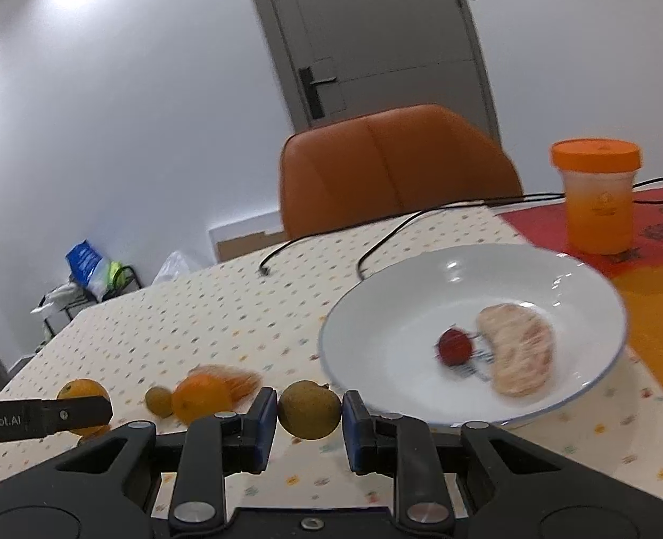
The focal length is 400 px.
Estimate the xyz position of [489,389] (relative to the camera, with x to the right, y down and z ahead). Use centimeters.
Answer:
(9.8, 7.2, 22.2)

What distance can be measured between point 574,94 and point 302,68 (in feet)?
3.558

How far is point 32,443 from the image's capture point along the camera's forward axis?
27.8 cm

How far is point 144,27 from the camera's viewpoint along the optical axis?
1448 mm

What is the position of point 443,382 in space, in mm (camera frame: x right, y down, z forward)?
(72, 71, 240)

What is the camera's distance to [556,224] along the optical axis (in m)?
0.432

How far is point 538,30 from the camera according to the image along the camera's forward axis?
966mm

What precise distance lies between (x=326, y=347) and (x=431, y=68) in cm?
163.1

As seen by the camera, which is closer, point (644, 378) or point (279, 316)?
point (644, 378)

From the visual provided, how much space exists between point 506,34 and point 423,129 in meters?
0.895

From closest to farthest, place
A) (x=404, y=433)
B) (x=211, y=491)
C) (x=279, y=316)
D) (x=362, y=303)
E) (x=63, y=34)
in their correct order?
(x=211, y=491)
(x=404, y=433)
(x=362, y=303)
(x=279, y=316)
(x=63, y=34)

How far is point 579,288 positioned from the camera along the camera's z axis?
24.7 centimetres

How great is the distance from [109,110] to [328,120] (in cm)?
105.0

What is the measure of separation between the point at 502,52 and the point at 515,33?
160mm

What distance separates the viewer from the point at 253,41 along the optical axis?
59.03 inches

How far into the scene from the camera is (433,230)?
49.7 cm

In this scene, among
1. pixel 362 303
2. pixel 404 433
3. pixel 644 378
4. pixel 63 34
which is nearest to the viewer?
pixel 404 433

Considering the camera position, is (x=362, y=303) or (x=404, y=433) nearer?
(x=404, y=433)

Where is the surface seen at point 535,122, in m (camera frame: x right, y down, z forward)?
(0.739, -0.544, 1.237)

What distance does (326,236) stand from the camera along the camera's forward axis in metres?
0.583

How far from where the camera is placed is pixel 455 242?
1.476ft

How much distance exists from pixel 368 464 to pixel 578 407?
171 millimetres

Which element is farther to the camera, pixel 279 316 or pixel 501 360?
pixel 279 316
